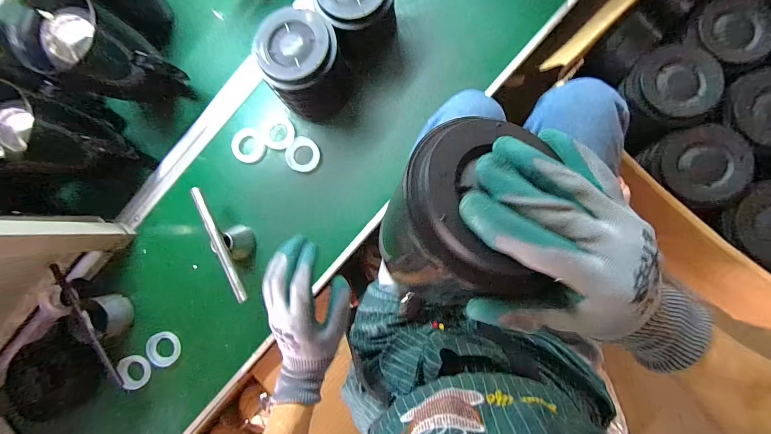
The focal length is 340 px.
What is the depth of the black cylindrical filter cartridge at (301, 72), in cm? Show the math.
Edges: (280, 9), (324, 121)
Physical span ≈ 19.2 cm
Span in pixels = sqrt((324 - 280)^2 + (121 - 9)^2) = 120 px
Depth = focal length * physical span / span in pixels = 340 * 19.2 / 120 = 54.4 cm
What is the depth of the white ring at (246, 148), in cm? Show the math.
Edges: (230, 147), (266, 147)
Physical span ≈ 6.3 cm
Span in pixels = 266 - 230 = 36 px
Depth = focal length * physical span / span in pixels = 340 * 6.3 / 36 = 59.5 cm
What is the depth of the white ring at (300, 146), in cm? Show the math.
Edges: (302, 136), (302, 172)
Physical span ≈ 6.5 cm
Span in pixels = 172 - 136 = 36 px
Depth = focal length * physical span / span in pixels = 340 * 6.5 / 36 = 61.4 cm
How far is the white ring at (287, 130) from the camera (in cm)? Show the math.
Edges: (263, 133), (295, 133)
Physical span ≈ 5.7 cm
Span in pixels = 295 - 263 = 32 px
Depth = focal length * physical span / span in pixels = 340 * 5.7 / 32 = 60.6 cm
